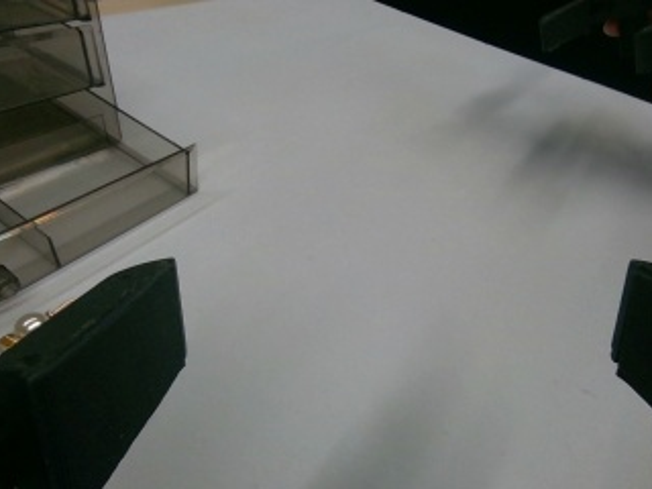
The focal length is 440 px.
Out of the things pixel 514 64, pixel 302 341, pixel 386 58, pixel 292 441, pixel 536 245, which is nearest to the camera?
pixel 292 441

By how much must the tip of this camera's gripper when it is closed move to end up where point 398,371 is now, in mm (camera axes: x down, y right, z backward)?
(47, 13, -74)

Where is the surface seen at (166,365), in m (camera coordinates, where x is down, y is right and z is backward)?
(0.022, -0.029, -0.083)

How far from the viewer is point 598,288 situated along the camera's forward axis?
241 millimetres

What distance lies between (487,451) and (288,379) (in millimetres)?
82

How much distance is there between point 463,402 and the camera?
0.180 metres

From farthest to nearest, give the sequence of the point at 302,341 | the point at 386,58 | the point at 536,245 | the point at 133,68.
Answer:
1. the point at 386,58
2. the point at 133,68
3. the point at 536,245
4. the point at 302,341

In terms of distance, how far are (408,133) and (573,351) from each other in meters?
0.198

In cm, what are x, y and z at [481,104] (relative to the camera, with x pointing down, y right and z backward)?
(-12.9, 14.4, -39.7)

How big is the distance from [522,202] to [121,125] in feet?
0.828

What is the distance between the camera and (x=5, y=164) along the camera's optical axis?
23.0cm

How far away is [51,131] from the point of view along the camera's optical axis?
242 mm

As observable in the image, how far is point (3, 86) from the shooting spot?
0.208m

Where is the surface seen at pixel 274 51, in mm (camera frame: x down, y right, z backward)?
(-178, -47, -412)

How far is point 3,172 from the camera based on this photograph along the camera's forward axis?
0.230 meters

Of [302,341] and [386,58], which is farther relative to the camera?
[386,58]

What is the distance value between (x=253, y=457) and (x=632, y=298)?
130mm

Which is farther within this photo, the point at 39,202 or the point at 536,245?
the point at 536,245

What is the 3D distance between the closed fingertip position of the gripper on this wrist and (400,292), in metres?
0.109

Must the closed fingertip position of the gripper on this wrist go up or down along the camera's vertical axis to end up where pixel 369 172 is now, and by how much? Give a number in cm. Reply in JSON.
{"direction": "up", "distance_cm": 5.5}

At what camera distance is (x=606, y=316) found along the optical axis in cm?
22.6

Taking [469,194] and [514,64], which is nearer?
[469,194]

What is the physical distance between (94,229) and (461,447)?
0.591 feet

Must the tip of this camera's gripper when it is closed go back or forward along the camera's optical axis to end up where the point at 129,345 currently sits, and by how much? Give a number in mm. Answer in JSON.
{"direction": "back", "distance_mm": 40}

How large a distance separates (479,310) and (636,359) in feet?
0.474

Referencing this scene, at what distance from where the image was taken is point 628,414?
0.604 ft

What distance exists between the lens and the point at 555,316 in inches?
8.70
